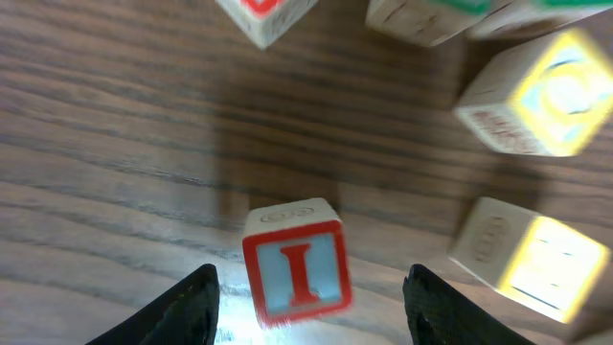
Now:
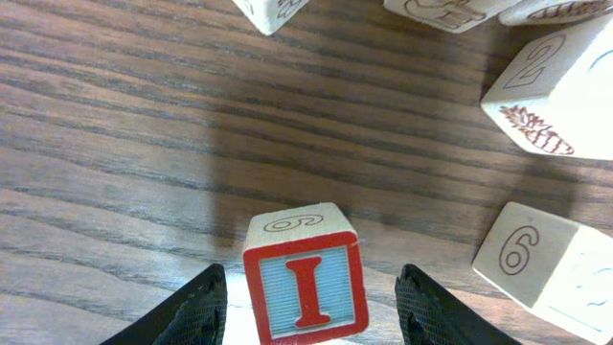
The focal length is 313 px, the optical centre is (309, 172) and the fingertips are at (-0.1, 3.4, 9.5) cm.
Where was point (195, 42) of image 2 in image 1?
[199, 55]
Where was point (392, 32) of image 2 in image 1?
[374, 46]
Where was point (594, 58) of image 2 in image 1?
[547, 68]
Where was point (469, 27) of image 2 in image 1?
[440, 42]
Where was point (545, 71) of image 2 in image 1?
[507, 79]
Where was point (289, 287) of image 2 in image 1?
[283, 270]
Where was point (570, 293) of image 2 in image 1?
[534, 276]
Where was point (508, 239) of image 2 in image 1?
[481, 230]
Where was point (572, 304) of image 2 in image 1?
[535, 285]
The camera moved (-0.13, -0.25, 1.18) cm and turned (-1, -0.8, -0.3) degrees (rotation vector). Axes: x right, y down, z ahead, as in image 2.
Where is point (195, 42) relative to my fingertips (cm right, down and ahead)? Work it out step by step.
In image 1: (199, 55)
Lens distortion: small
With the camera's turn undone = (199, 55) rotated by (1, 0.8, 0.3) degrees = (204, 49)
Disparity in x = 204 - 195 = 9 px, too small to triangulate
Depth: about 9.7 cm
Right of the camera = (x - centre x) * depth / focal length = (195 - 309) * 9.7 / 313 = -3.5 cm
Down from the camera = (y - centre y) * depth / focal length = (42 - 172) * 9.7 / 313 = -4.0 cm
From the fingertips = (right, down, depth) - fingertips = (-3.5, -4.0, 9.7) - (-0.1, 3.4, 9.5) = (-3.4, -7.4, 0.2) cm
Would closing now pinch that exact spot? no
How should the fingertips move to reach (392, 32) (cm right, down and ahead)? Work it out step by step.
In image 1: (374, 46)
Lens distortion: small
With the camera's turn undone = (374, 46) rotated by (1, 0.8, 0.3) degrees = (380, 40)
Disparity in x = 380 - 392 = -12 px
Pixels from centre = 380 - 309 = 71 px
Depth = (focal length * move right - pixels from centre * move ahead) / disparity = (313 * (-0.13) - 71 * 1.18) / (-12) = (-40.69 - 83.78) / (-12) = -124.47 / (-12) = 10.4 cm
Right of the camera = (x - centre x) * depth / focal length = (392 - 309) * 10.4 / 313 = 2.8 cm
Down from the camera = (y - centre y) * depth / focal length = (32 - 172) * 10.4 / 313 = -4.7 cm
From the fingertips = (right, down, depth) - fingertips = (2.8, -4.7, 10.4) - (-0.1, 3.4, 9.5) = (2.9, -8.1, 0.9) cm
Would closing now pinch that exact spot? no
